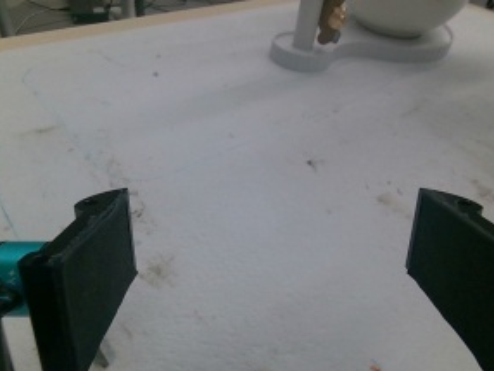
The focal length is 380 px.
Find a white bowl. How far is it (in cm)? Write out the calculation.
Location: (394, 18)
Endpoints: (354, 18), (449, 18)
Span in the image = 449 − 354 = 95 px
True span ≈ 9.1 cm
Distance from the camera = focal length × true span ÷ span in the image = 380 × 9.1 ÷ 95 = 36.4 cm
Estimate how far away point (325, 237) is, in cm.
20.3
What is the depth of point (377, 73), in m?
0.359
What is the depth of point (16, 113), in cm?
25.2
